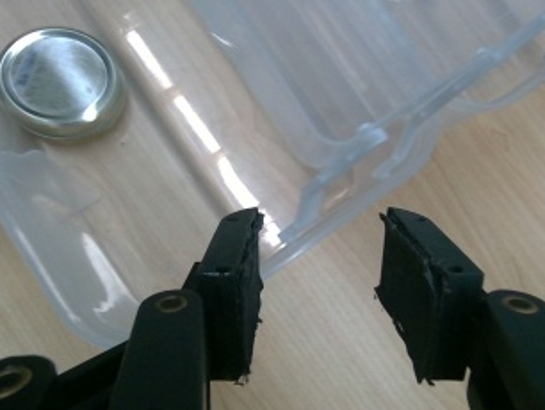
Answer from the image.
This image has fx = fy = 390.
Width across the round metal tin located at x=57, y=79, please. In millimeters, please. 67 mm
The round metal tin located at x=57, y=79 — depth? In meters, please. 0.234 m
